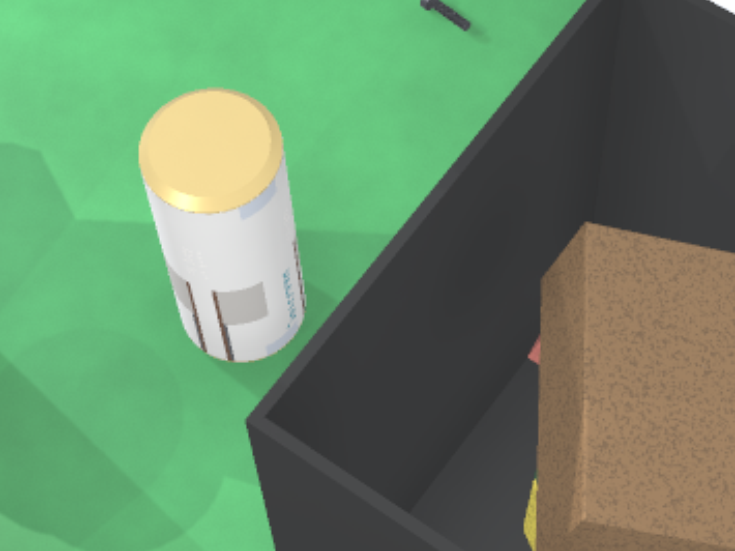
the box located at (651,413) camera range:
0.60 meters
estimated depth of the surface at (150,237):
0.85 meters
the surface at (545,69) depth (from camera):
0.62 meters
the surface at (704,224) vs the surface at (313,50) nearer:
the surface at (704,224)
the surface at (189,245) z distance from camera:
0.73 meters
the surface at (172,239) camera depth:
0.74 meters
